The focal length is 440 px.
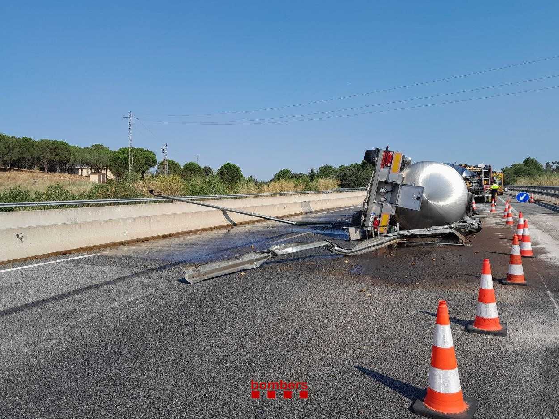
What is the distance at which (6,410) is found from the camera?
3.29 metres

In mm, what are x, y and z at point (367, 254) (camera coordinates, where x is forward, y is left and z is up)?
(10484, -2115, -1088)

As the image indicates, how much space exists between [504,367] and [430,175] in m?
8.16

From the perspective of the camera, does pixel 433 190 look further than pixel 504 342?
Yes

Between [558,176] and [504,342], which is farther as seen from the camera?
[558,176]

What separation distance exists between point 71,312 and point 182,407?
10.5 feet

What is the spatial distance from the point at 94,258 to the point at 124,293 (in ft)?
12.1

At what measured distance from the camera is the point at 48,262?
941 centimetres

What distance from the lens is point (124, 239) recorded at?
12796mm

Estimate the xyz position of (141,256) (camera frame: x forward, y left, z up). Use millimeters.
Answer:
(10338, 3267, -1105)

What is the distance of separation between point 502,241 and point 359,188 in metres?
40.7

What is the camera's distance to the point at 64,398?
3482 mm

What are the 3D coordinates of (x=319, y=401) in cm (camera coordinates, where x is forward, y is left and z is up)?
(339, -31, -149)

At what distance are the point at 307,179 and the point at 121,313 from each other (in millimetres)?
42436

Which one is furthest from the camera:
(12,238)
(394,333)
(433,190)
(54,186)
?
(54,186)

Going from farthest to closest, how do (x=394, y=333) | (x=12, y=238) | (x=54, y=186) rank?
(x=54, y=186) → (x=12, y=238) → (x=394, y=333)

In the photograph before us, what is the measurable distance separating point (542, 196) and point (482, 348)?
139 feet

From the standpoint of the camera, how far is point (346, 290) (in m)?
6.91

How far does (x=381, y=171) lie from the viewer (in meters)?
10.8

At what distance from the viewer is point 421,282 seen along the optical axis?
7.41 metres

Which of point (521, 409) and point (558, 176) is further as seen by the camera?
point (558, 176)

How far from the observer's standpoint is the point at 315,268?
879 centimetres

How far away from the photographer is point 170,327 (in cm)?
515
